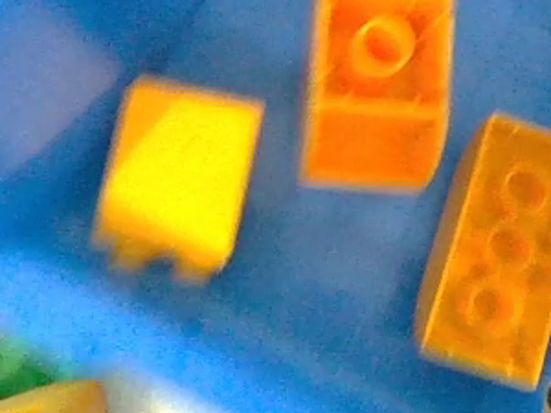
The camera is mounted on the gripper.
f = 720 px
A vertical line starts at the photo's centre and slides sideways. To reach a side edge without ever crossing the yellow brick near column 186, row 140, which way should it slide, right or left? right
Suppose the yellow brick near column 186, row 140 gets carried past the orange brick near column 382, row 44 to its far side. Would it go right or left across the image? right
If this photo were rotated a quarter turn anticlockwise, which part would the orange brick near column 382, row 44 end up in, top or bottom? top
